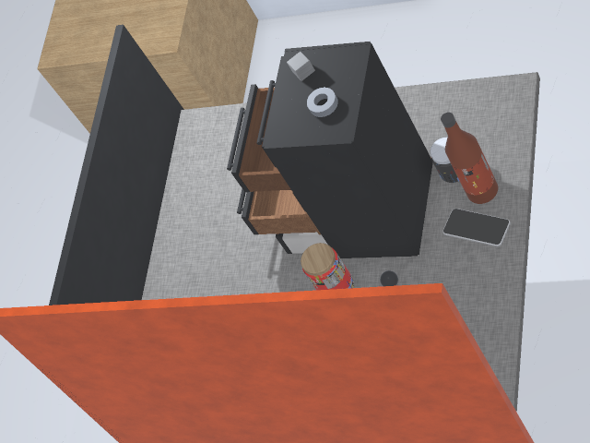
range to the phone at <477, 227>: 3.61 m
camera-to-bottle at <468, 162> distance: 3.52 m
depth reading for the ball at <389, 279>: 3.59 m
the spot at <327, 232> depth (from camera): 3.61 m
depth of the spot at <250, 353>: 3.21 m
